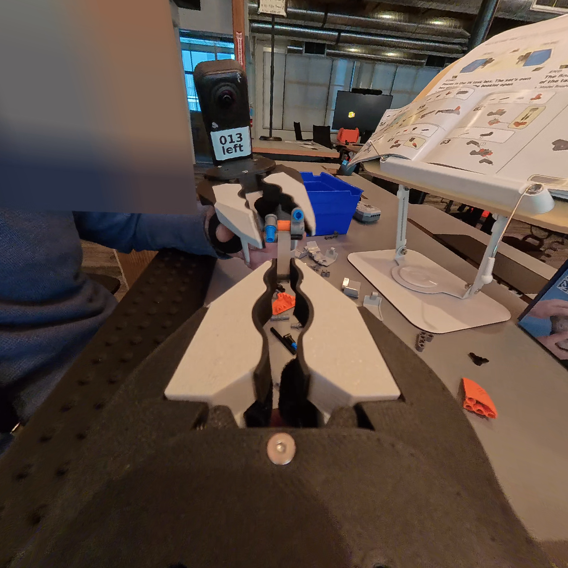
Query: Estimate how far from the lens the open booklet located at (476, 123) is. (Unit: centimetres) A rough figure will do.
Result: Depth: 30 centimetres.
Query: Estimate how far from the lens the blue bin located at (332, 203) is. (Unit: centimetres) A rough figure will do.
Result: Depth: 50 centimetres.
Query: Estimate how far from the lens the white stand located at (430, 292) is. (Unit: centimetres) A rough figure will do.
Result: Depth: 37 centimetres.
Query: Estimate how far from the lens the black axle located at (282, 339) is. (Unit: centimetres) A rough figure will do.
Result: Depth: 28 centimetres.
Query: Estimate how far from the lens the small brick assembly located at (284, 227) is. (Unit: centimetres) A rough figure will do.
Result: Depth: 15 centimetres.
Query: Estimate how far from the lens pixel (295, 332) is. (Unit: centimetres) A rough figure will do.
Result: Depth: 30 centimetres.
Query: Is pixel (504, 226) in excess of 20 centimetres from the lens?
Result: Yes
